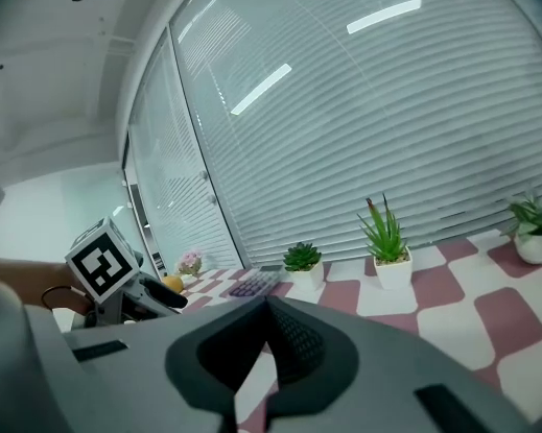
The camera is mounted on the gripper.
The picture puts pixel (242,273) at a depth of 48.9 cm.
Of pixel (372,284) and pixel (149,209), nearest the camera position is pixel (372,284).
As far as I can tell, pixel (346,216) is 34.1 cm from the camera.
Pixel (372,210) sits 19.8 cm from the camera.
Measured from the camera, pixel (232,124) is 45.0 cm away.
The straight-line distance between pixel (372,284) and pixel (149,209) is 144.8 cm.
